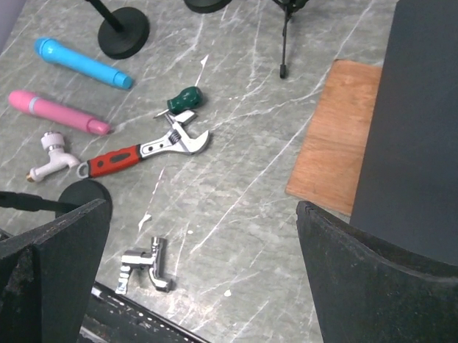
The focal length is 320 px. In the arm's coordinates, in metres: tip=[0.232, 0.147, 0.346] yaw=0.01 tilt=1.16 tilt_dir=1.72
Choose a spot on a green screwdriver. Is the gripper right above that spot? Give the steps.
Green screwdriver: at (188, 100)
Where the gripper would land: (281, 236)
Offset right in the picture ≈ -0.135 m
Offset up in the picture ≈ 0.219 m
Picture right, in the arm's axes = (cos(yaw), sin(yaw)) = (cos(0.01), sin(0.01)) = (1.000, 0.010)
Picture up, in the arm's axes = (-sin(yaw), cos(yaw)) = (-0.010, 1.000)
Move = offset right × picture right + offset up × picture up = -0.135 × (1.000, 0.010) + 0.219 × (-0.010, 1.000) = (-0.137, 0.218) m
New position = tip + move = (0.232, 0.147) + (-0.137, 0.218) = (0.095, 0.365) m
Distance to move = √((-0.137)² + 0.218²) = 0.257 m
Lined up (within 0.02 m)? 0.257 ≥ 0.02, so no
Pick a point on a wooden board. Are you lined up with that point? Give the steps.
Wooden board: at (323, 181)
Where the gripper would land: (281, 236)
Offset right in the picture ≈ 0.063 m
Offset up in the picture ≈ 0.074 m
Picture right, in the arm's axes = (cos(yaw), sin(yaw)) = (cos(0.01), sin(0.01)) = (1.000, 0.010)
Picture up, in the arm's axes = (-sin(yaw), cos(yaw)) = (-0.010, 1.000)
Move = offset right × picture right + offset up × picture up = 0.063 × (1.000, 0.010) + 0.074 × (-0.010, 1.000) = (0.062, 0.075) m
New position = tip + move = (0.232, 0.147) + (0.062, 0.075) = (0.294, 0.222) m
Distance to move = √(0.062² + 0.075²) = 0.097 m
Lined up (within 0.02 m)? 0.097 ≥ 0.02, so no
